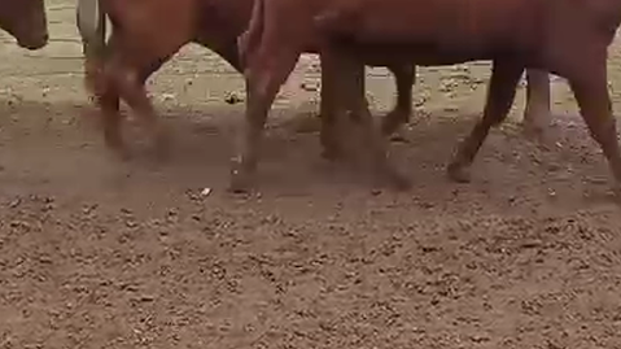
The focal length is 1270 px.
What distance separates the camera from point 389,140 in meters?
8.21

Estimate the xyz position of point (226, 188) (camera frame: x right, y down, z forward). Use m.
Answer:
(-0.47, 0.08, 7.08)

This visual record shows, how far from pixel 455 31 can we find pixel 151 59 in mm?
1993

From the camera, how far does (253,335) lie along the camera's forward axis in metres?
5.15

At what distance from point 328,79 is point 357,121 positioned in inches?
15.6

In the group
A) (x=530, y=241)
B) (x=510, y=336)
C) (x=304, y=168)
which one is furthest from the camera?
(x=304, y=168)

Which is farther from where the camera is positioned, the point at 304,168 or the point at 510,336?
the point at 304,168

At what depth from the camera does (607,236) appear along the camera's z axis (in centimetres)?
622

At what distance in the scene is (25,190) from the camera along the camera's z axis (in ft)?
23.1

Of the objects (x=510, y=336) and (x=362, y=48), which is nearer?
(x=510, y=336)

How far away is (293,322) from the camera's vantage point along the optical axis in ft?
17.3

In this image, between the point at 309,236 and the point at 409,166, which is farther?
the point at 409,166

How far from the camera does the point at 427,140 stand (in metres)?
8.25

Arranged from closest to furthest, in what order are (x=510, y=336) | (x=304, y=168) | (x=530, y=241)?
(x=510, y=336) < (x=530, y=241) < (x=304, y=168)

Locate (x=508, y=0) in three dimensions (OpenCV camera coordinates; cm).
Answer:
(106, -93, 675)

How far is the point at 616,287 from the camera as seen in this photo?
5.63m

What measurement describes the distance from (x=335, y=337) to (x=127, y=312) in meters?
0.91

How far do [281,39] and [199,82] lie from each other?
353cm

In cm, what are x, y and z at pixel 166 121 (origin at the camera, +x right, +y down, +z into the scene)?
(-97, -36, 863)

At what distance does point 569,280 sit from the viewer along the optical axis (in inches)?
224

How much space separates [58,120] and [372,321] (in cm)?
395

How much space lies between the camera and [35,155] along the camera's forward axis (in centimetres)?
778

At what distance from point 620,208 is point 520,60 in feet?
3.21
